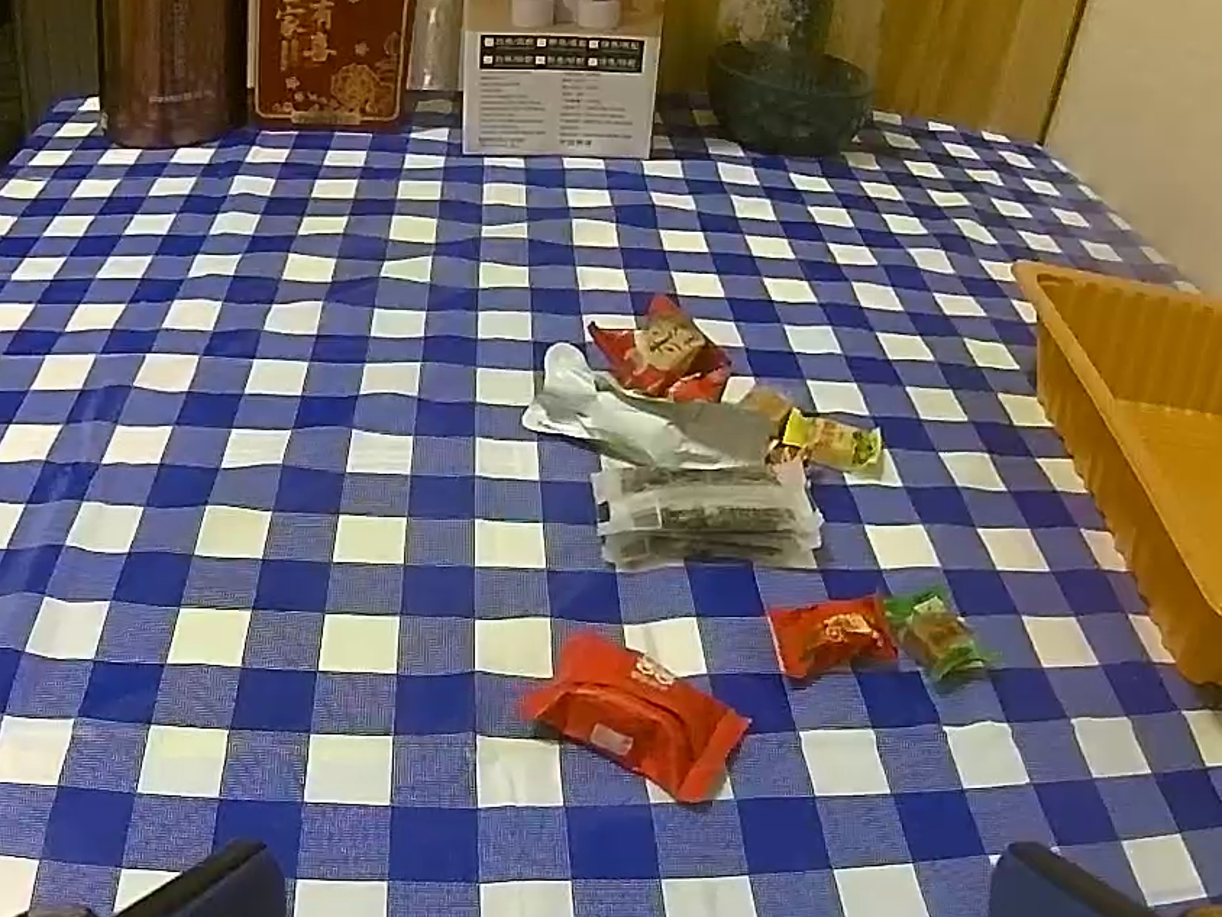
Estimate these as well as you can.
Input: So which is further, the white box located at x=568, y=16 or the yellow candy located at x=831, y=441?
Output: the white box
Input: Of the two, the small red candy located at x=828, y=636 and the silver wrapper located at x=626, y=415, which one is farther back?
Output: the silver wrapper
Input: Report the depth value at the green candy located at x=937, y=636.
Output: 391 mm
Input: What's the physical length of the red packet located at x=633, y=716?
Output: 64 mm
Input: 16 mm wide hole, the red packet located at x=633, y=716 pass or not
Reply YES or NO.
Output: NO
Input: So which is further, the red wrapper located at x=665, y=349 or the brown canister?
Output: the brown canister
